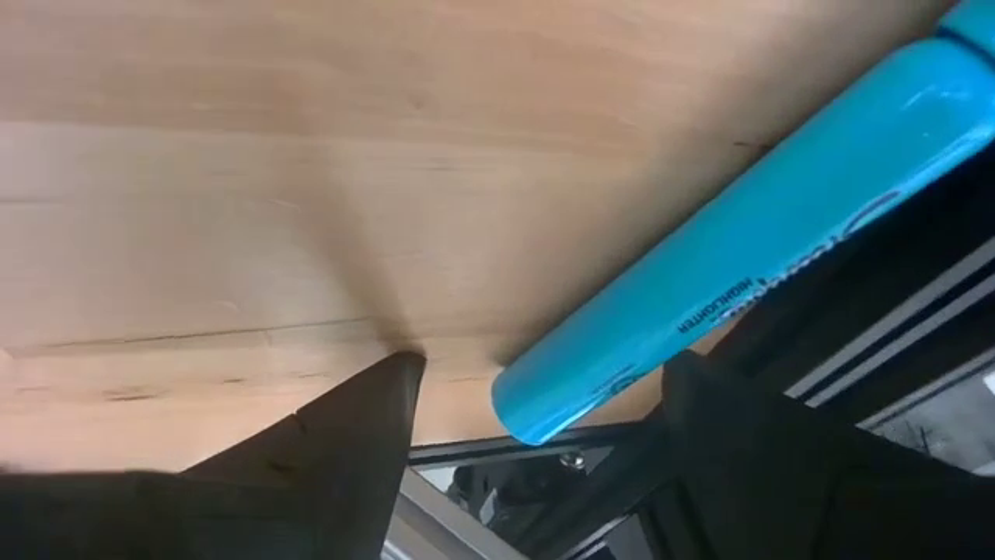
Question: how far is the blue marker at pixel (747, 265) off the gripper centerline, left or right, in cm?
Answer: right by 3.2cm

